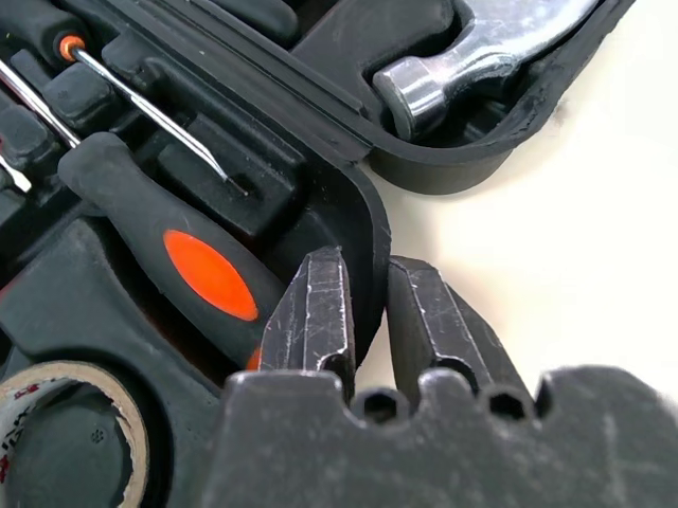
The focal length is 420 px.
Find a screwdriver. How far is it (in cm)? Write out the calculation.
Location: (210, 277)
Edges: (147, 273), (205, 216)
Apparent span = √((205 - 147)² + (273 - 216)²) = 81 px
True span ≈ 2.2 cm
Depth = focal length × true span / apparent span = 420 × 2.2 / 81 = 11.4 cm
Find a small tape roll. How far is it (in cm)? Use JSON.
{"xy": [36, 385], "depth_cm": 10.1}
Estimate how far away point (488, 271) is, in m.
0.12
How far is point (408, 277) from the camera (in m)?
0.08
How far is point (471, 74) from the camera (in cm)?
11.6
